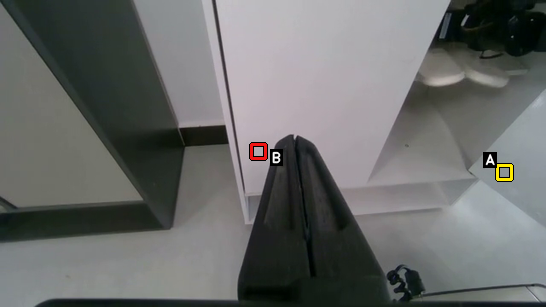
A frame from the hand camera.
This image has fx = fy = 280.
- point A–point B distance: 356 millimetres
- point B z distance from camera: 352 millimetres
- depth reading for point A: 397 millimetres
